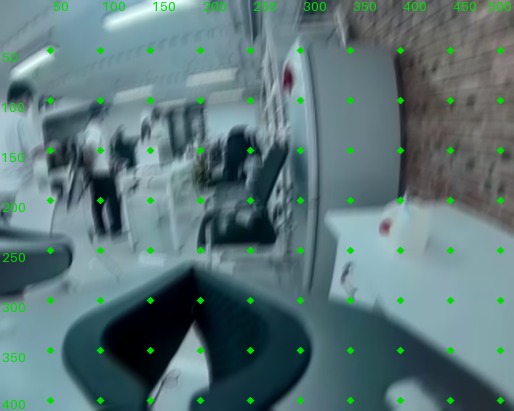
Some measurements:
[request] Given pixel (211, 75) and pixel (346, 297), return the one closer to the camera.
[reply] pixel (346, 297)
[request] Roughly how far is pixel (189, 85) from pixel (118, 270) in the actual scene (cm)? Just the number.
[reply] 379
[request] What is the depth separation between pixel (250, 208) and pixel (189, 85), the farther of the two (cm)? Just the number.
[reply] 245
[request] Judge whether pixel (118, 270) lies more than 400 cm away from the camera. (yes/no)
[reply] no
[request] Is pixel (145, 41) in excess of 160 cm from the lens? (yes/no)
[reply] yes
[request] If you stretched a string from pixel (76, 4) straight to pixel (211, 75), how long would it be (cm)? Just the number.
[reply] 290
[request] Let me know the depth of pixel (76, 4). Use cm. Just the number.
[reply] 98
